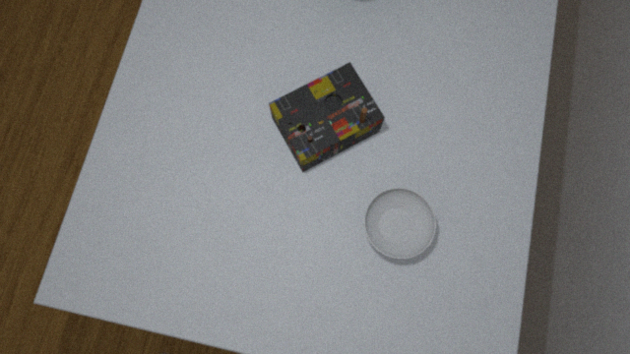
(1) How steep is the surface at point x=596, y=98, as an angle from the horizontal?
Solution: 90 deg
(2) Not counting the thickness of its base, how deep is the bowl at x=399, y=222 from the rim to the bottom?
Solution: 29 millimetres
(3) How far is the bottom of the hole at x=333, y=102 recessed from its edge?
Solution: 8 millimetres
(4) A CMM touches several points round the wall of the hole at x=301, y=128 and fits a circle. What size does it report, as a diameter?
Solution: 12 millimetres
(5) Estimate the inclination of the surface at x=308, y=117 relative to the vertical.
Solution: 90 deg
